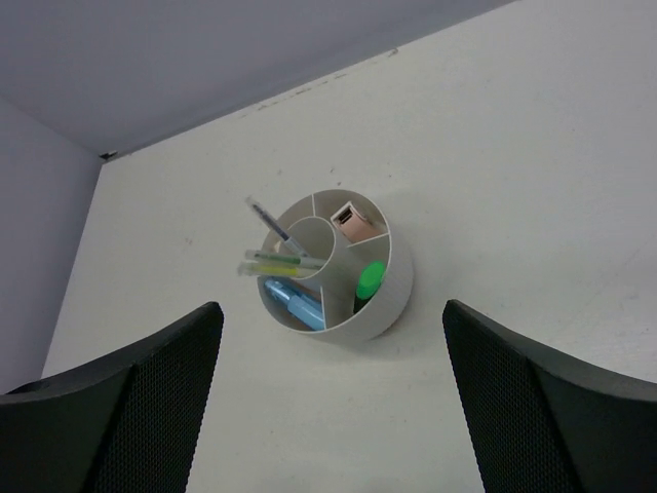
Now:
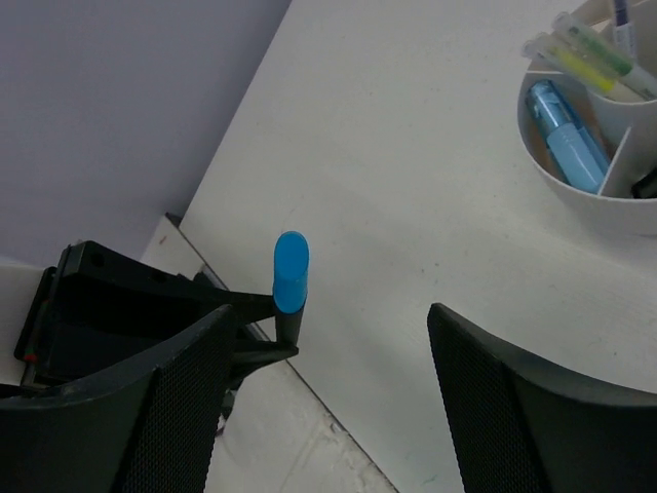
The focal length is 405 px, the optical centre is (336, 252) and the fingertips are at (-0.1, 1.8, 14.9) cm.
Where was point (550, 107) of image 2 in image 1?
[280, 290]
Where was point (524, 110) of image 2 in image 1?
[267, 298]
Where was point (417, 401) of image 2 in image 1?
out of view
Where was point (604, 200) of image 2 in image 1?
[331, 330]
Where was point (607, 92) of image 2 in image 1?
[296, 275]
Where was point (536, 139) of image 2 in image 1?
[283, 312]
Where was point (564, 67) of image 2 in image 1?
[266, 273]
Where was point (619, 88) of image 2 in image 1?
[301, 270]
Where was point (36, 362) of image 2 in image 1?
out of view
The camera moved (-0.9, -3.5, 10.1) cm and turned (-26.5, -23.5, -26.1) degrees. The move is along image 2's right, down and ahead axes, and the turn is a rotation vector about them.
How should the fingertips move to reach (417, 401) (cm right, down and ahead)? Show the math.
Match in image 1: out of view, so can't triangulate
Depth ~ 36.1 cm
Right of the camera = (x - centre x) * depth / focal length = (417 - 336) * 36.1 / 405 = 7.2 cm
Down from the camera = (y - centre y) * depth / focal length = (401 - 252) * 36.1 / 405 = 13.3 cm
From the fingertips = (right, down, depth) - fingertips = (7.2, 13.3, 36.1) - (-0.1, 1.8, 14.9) = (7.3, 11.5, 21.2) cm
Between the fingers? no
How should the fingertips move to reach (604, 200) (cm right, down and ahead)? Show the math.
Match in image 1: (331, 330)
Lens distortion: small
Without the rotation = (331, 330) rotated by (26.5, 23.5, 26.1) degrees = (512, 172)
Disparity in x = 512 - 604 = -92 px
Pixels from centre = 512 - 336 = 176 px
Depth = (focal length * move right - pixels from centre * move ahead) / disparity = (405 * (-0.9) - 176 * 10.1) / (-92) = (-364.5 - 1777.6) / (-92) = -2142.1 / (-92) = 23.3 cm
Right of the camera ~ 15.6 cm
Down from the camera ~ -3.0 cm
From the fingertips = (right, down, depth) - fingertips = (15.6, -3.0, 23.3) - (-0.1, 1.8, 14.9) = (15.7, -4.8, 8.4) cm
Between the fingers? no
